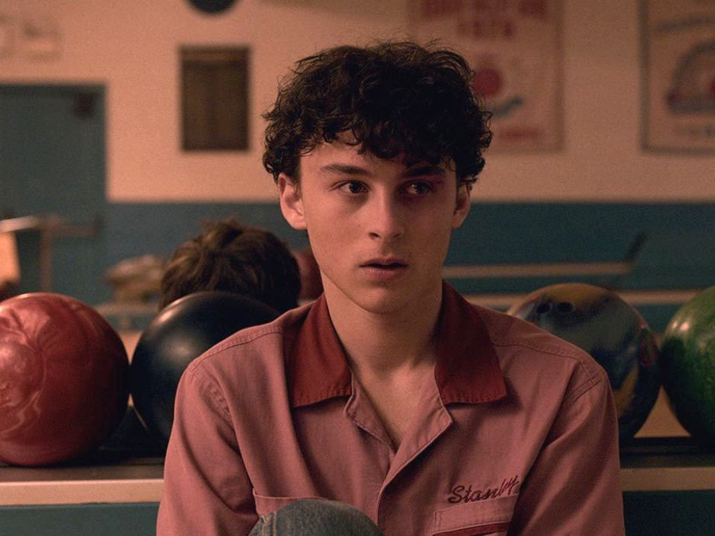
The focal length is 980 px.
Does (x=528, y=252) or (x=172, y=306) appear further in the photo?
(x=528, y=252)

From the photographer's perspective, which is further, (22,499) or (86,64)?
(86,64)

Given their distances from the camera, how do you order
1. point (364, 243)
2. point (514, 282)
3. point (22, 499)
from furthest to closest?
1. point (514, 282)
2. point (22, 499)
3. point (364, 243)

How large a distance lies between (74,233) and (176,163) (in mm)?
976

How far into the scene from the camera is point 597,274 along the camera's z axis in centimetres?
679

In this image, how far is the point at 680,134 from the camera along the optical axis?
7.75 metres

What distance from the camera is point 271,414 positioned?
1336 millimetres

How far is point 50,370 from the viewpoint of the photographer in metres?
1.74

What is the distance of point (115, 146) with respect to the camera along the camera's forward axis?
7.72 meters

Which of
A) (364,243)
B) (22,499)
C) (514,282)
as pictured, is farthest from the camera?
(514,282)

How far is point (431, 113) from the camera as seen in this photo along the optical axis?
1316mm

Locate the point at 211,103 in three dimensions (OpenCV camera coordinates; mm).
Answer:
(-1141, -1282, 7691)

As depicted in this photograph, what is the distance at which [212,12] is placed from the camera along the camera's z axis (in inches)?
302

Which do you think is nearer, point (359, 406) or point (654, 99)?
point (359, 406)

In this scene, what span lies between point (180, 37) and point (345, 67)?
6.65 meters

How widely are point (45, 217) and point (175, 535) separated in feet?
22.7

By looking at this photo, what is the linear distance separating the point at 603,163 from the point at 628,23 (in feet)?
3.68

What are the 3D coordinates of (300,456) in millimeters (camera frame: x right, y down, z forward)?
(-75, 250, 1303)

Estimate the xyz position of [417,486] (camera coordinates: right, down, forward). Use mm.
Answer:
(80, 293, 1312)

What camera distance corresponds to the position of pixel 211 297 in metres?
1.88

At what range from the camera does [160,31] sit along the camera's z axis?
7.67 metres

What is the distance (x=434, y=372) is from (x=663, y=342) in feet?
2.45

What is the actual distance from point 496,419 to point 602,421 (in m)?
0.14
